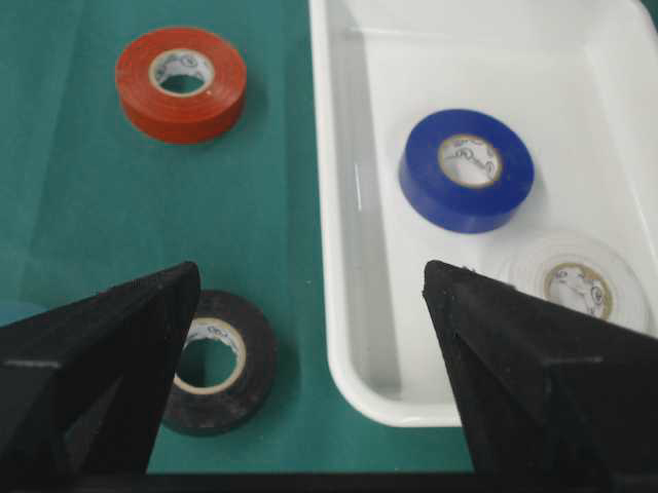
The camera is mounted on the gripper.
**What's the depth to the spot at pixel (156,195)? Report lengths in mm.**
353 mm

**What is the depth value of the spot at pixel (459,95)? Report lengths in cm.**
41.6 cm

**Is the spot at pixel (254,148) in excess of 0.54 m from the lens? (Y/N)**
N

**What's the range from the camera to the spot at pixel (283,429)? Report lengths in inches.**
11.9 in

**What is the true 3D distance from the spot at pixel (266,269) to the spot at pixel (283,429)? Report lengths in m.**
0.082 m

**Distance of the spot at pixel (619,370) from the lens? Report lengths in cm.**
8.6 cm

